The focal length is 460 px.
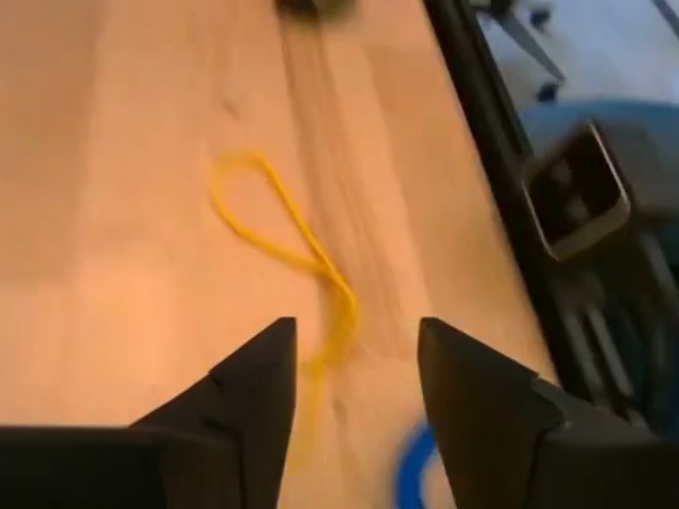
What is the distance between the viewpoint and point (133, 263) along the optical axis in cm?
17.7

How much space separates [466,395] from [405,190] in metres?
0.151

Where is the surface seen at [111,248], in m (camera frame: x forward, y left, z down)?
(0.178, 0.091, -0.003)

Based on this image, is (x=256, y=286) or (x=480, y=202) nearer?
(x=256, y=286)

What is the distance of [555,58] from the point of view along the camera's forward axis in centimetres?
155.1

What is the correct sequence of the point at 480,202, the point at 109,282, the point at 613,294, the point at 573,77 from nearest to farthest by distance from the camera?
the point at 109,282 < the point at 613,294 < the point at 480,202 < the point at 573,77

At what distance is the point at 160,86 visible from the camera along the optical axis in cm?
22.0

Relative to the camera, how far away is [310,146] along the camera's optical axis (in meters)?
0.221

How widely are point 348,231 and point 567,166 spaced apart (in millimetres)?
93

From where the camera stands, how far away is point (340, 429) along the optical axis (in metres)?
0.165

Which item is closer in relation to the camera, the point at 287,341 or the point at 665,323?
the point at 287,341

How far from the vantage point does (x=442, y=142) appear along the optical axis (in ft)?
0.789

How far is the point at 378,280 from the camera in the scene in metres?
0.195

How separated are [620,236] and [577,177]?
29 mm

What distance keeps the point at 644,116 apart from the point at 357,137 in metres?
0.537

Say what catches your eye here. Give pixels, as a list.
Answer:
- yellow rubber band (283, 241)

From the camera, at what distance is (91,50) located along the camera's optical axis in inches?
8.75

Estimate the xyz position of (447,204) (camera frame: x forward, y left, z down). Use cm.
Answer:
(22.2, -5.1, -2.4)
